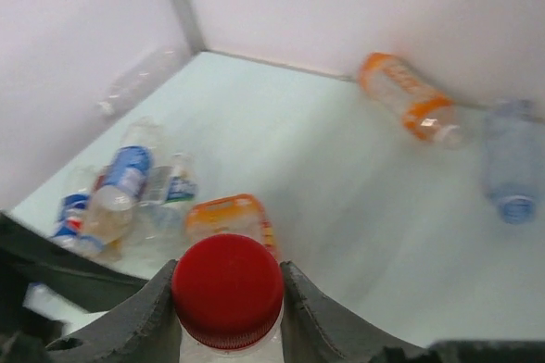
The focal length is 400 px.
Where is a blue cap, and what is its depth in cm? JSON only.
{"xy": [517, 206], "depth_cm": 42.3}
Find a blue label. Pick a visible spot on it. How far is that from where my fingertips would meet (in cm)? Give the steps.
Where the fingertips would meet: pixel (231, 270), depth ≈ 14.9 cm
Blue label: pixel (130, 168), depth ≈ 52.8 cm
Ahead = object depth − fingertip depth = 52.8 − 14.9 = 37.9 cm
Right of the fingertips ≈ -13.6 cm
Down from the fingertips ≈ -8.9 cm
Total distance = √(ahead² + right² + down²) = √(37.9² + (-13.6)² + (-8.9)²) = 41.2 cm
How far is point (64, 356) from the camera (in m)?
0.068
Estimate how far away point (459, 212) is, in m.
0.475
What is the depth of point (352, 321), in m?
0.089
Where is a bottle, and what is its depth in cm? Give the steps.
Position in the image: (422, 106)
Edge pixels: (399, 117), (426, 83)
Size in the image = √((426 − 399)² + (117 − 83)²) = 43 px
Real size ≈ 5.7 cm
Distance from the camera = focal length × real size / size in the image = 400 × 5.7 / 43 = 53.0 cm
